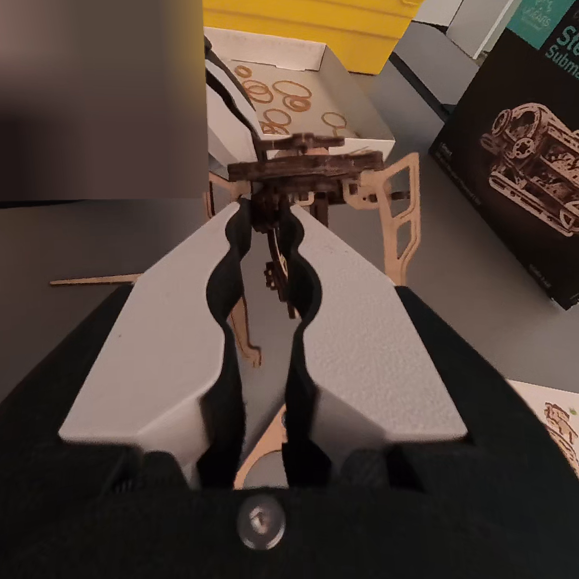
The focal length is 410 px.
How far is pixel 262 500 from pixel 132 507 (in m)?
0.017

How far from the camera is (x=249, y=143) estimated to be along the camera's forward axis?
170mm

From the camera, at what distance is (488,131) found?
0.360 m

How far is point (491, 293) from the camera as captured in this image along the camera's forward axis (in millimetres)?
330

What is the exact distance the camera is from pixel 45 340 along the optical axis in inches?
8.23

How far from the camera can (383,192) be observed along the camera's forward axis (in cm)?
14.2

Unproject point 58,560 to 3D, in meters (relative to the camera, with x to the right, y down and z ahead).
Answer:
(-0.027, 0.031, 0.050)

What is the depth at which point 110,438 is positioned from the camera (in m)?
0.066

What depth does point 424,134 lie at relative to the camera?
1.478ft

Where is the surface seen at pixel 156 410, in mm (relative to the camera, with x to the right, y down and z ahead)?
(-22, 19, 69)

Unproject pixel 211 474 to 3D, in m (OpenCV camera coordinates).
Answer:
(-0.038, 0.084, 0.200)

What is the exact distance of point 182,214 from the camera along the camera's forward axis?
0.283m

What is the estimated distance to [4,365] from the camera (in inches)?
7.74
